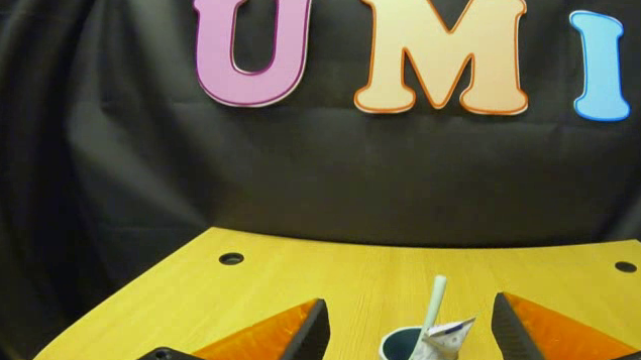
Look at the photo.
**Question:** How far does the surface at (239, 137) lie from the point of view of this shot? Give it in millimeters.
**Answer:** 666

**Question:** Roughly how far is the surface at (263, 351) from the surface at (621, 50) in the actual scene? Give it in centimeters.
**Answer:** 87.2

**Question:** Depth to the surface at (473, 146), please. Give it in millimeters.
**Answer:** 589

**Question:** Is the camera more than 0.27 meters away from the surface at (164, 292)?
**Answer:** yes

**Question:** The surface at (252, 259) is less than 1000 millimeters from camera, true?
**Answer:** yes

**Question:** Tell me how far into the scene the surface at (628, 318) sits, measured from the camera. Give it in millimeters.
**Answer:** 303

